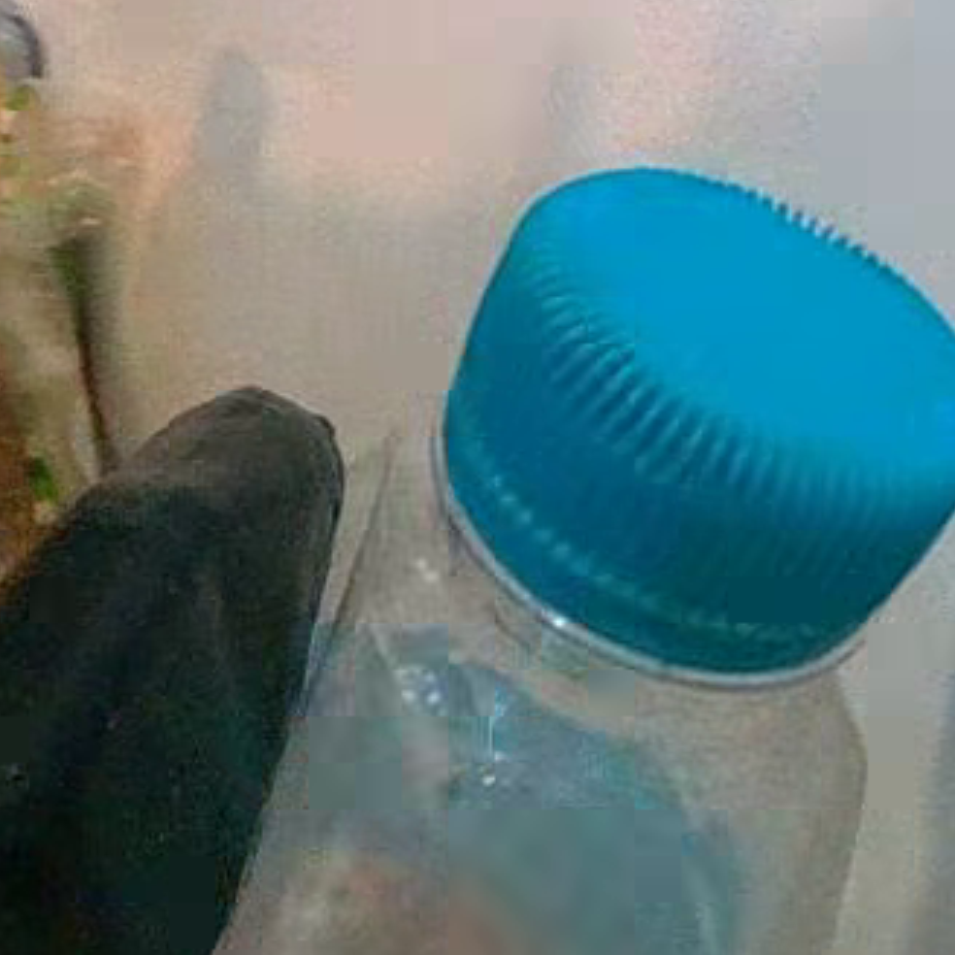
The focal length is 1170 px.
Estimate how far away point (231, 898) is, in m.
0.071
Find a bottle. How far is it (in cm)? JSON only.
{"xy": [682, 592], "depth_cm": 6.8}
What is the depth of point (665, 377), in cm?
6.6
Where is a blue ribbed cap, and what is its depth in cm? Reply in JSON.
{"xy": [714, 420], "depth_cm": 6.5}
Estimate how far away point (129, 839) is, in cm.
6.5
